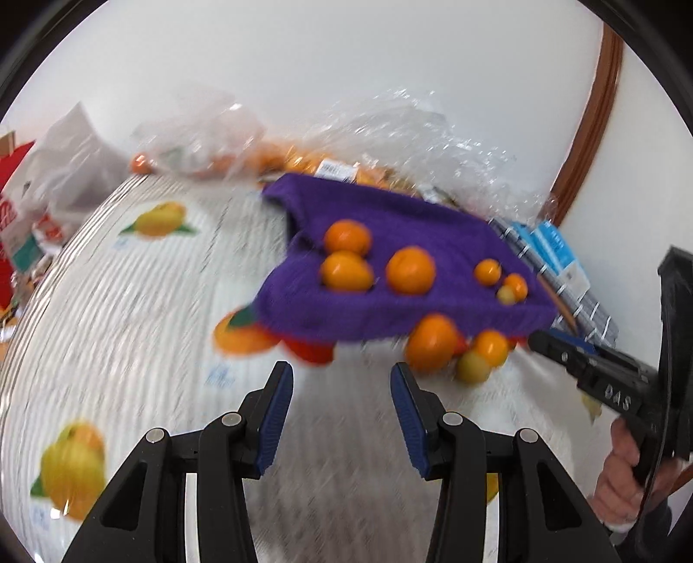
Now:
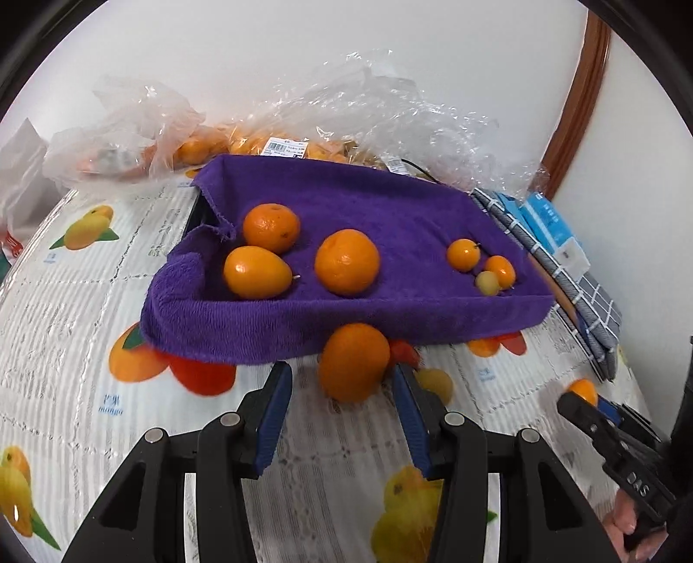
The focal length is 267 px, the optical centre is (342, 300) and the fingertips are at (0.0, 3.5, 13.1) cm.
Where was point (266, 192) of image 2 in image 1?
[331, 211]
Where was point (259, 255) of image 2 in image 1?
[351, 260]
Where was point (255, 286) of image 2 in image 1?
[348, 284]
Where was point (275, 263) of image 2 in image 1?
[363, 267]
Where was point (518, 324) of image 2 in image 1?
[530, 328]
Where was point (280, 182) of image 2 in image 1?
[340, 204]
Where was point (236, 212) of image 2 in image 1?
[310, 225]
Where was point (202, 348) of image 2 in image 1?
[314, 329]
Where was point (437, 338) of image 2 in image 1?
[472, 334]
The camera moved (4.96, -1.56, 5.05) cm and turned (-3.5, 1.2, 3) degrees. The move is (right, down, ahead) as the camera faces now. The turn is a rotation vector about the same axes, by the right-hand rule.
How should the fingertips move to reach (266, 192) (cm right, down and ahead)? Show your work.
Match in image 1: (331, 211)
Lens distortion: too large to triangulate
Estimated depth ~ 24.7 cm
Right of the camera ~ -7.7 cm
Down from the camera ~ -11.0 cm
Offset = (right, down, depth) - fingertips = (-7.7, -11.0, 24.7) - (0.0, 3.5, 13.1) = (-7.7, -14.5, 11.6) cm
Is that point where the fingertips would close? no
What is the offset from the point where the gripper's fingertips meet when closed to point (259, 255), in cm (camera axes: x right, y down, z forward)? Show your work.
Match in image 1: (351, 260)
Lens distortion: small
With the camera's turn undone = (351, 260) rotated by (3.5, -1.2, -3) degrees = (343, 243)
Parallax in x = 343 - 259 = 84 px
Pixels from centre = 343 - 342 = 1 px
Depth = (focal length * move right - pixels from centre * move ahead) / parallax = (267 * 4.96 - 1 * 5.05) / 84 = (1324.32 - 5.05) / 84 = 1319.27 / 84 = 15.7 cm
Right of the camera ~ -5.1 cm
Down from the camera ~ -2.8 cm
Offset = (right, down, depth) - fingertips = (-5.1, -2.8, 15.7) - (0.0, 3.5, 13.1) = (-5.1, -6.3, 2.6) cm
Is that point where the fingertips would close? no
